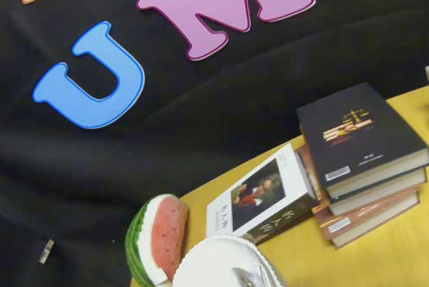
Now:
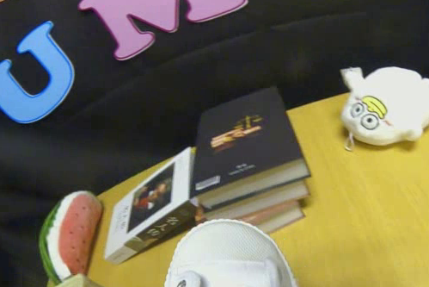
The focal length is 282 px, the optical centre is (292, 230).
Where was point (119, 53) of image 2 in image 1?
[192, 54]
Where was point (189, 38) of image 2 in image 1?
[261, 37]
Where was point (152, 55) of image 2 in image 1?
[226, 55]
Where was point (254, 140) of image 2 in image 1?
[368, 133]
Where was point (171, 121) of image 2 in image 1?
[251, 121]
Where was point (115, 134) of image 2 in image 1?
[194, 136]
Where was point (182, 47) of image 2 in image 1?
[256, 47]
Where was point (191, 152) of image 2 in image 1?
[294, 147]
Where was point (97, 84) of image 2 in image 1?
[169, 86]
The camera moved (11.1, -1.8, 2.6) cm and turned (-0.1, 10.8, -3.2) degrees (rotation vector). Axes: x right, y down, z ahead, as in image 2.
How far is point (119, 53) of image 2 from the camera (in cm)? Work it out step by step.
Match in image 1: (192, 54)
Lens distortion: too large to triangulate
Estimated depth ≈ 47.4 cm
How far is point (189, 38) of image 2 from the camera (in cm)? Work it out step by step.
Match in image 1: (261, 37)
Lens distortion: too large to triangulate
Estimated depth ≈ 50.8 cm
